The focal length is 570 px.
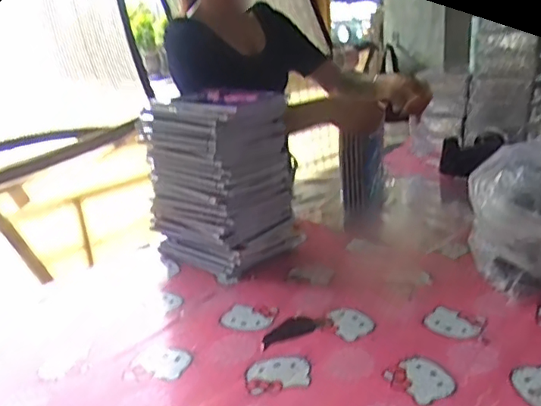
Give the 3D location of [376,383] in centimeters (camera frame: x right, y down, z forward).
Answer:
(12.8, 21.9, 68.9)

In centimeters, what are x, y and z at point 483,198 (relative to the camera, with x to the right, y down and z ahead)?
(35.2, -0.8, 93.6)

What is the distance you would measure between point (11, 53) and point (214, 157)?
0.940 meters

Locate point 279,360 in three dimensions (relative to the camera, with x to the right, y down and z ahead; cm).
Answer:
(1.2, 20.4, 73.3)

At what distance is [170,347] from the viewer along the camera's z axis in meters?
0.782

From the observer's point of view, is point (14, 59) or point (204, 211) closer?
point (204, 211)

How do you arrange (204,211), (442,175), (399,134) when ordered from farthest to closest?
(399,134), (442,175), (204,211)

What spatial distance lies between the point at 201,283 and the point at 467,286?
1.419 ft

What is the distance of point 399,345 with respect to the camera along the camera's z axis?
0.752m

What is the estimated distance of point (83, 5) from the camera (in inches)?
66.60

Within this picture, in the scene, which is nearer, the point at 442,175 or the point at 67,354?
the point at 67,354

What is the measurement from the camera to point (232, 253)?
0.961 m

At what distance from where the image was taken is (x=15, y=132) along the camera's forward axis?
5.067 feet

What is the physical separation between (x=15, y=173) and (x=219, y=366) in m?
1.046

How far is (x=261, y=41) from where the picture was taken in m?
1.594

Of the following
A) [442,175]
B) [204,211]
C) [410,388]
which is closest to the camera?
[410,388]

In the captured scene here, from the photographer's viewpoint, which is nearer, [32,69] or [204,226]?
[204,226]

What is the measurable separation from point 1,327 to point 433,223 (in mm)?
932

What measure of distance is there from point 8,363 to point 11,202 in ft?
2.778

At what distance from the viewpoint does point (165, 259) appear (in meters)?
1.066

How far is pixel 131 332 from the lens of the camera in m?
0.826

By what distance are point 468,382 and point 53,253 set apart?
4.226ft

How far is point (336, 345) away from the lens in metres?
0.767
